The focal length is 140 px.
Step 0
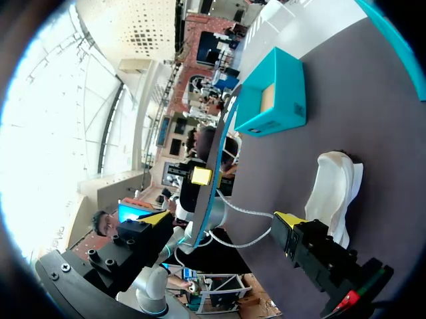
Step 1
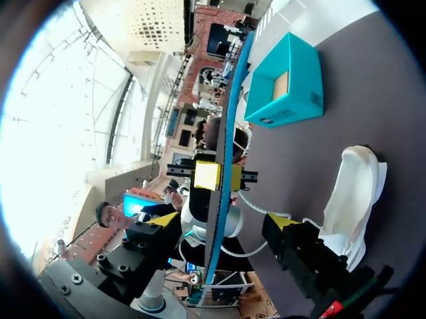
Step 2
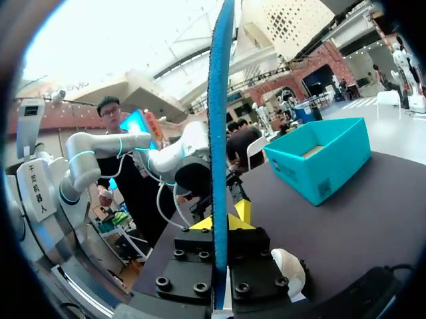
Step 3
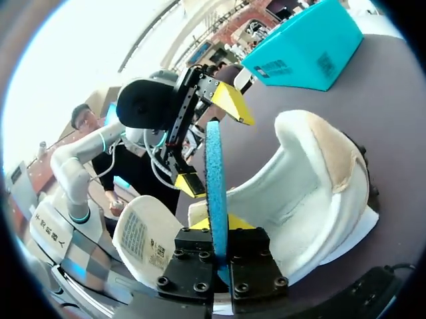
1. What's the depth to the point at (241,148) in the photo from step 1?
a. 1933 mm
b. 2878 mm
a
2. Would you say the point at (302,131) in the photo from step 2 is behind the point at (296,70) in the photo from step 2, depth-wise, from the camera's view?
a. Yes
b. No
b
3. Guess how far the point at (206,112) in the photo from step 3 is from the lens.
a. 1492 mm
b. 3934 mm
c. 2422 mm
c
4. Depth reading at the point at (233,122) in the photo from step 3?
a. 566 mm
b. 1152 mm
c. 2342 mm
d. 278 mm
a
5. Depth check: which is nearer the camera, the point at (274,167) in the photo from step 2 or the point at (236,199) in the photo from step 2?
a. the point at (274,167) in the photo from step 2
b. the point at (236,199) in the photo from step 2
b
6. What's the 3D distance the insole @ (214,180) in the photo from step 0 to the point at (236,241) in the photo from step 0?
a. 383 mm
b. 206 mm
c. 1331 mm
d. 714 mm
d
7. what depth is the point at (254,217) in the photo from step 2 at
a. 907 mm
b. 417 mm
b
